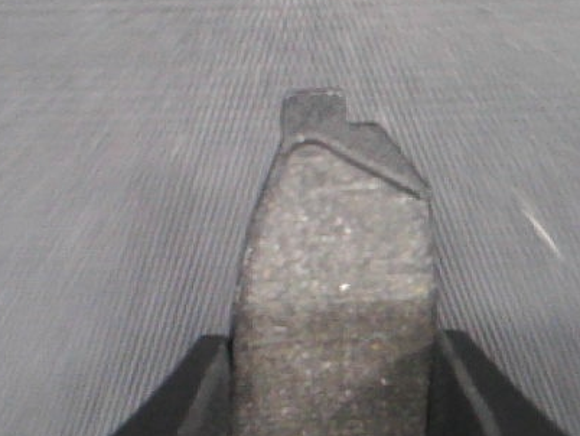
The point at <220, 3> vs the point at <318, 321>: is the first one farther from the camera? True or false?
true
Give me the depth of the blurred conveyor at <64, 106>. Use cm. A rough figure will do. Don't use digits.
sixteen centimetres
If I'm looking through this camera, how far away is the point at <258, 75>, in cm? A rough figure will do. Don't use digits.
fifteen centimetres
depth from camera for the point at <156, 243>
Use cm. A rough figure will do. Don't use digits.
sixteen centimetres
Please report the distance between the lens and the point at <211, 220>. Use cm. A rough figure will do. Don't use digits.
sixteen centimetres
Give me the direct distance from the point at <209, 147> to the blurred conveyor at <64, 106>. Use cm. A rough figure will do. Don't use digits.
three centimetres
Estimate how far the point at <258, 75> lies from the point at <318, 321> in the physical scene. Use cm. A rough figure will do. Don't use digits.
seven centimetres
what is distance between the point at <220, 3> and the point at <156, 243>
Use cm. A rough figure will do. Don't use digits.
five centimetres
